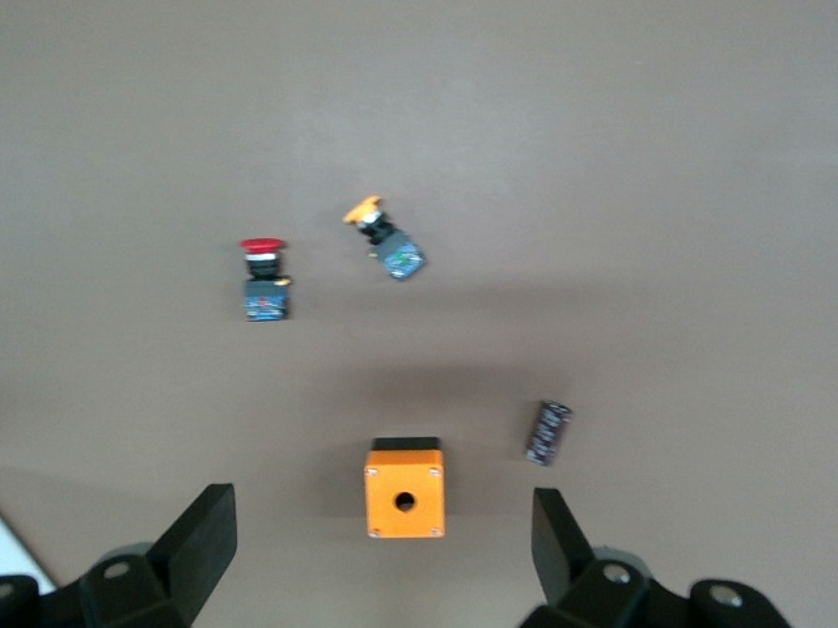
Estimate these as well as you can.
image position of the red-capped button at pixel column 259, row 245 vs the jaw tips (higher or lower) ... higher
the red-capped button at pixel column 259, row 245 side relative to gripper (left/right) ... left
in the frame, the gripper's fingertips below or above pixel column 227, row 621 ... above
